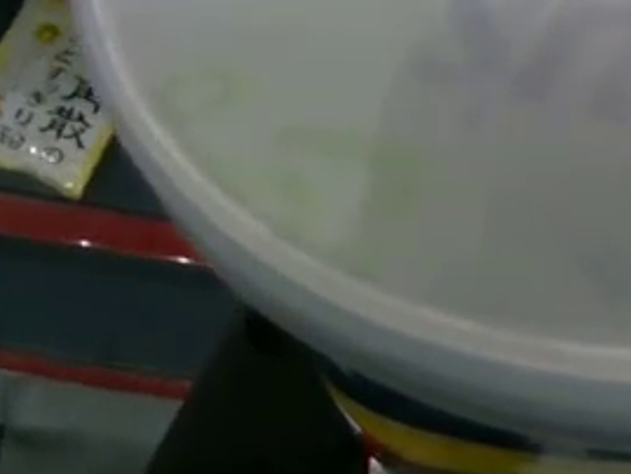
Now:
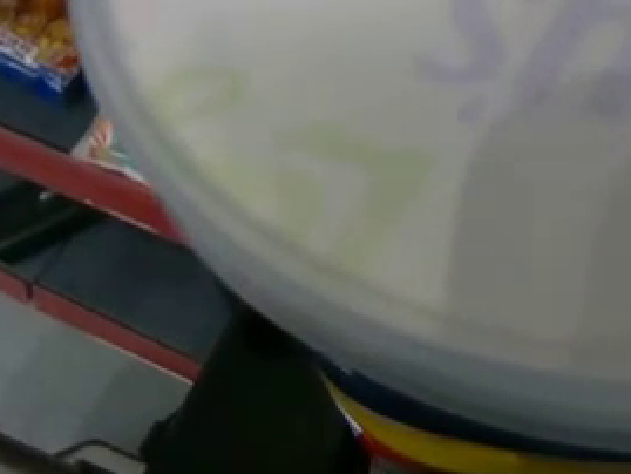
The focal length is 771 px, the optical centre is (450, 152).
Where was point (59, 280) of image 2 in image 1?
out of view
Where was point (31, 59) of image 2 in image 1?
out of view
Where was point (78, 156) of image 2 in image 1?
out of view
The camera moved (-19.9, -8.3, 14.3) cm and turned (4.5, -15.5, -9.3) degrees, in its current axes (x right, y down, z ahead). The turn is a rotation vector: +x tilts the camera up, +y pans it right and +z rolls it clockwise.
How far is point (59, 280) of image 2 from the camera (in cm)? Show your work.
In image 1: out of view, so can't triangulate
Depth ≈ 107.6 cm
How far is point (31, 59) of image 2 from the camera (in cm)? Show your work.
In image 1: out of view, so can't triangulate
Depth ≈ 71.9 cm
